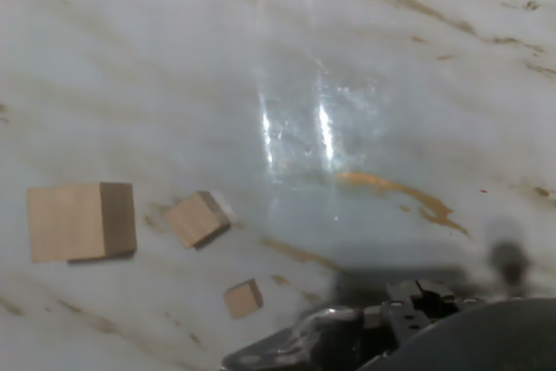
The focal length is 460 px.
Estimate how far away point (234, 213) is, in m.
0.351
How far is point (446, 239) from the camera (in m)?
0.353
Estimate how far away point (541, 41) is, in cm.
35.6
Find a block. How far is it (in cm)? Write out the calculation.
Location: (80, 214)
Opposite edges: (78, 185), (84, 258)
Span in pixels = sqrt((84 - 78)^2 + (258 - 185)^2) = 73 px
Real span ≈ 4.7 cm
Depth = focal length * real span / span in pixels = 460 * 4.7 / 73 = 29.6 cm
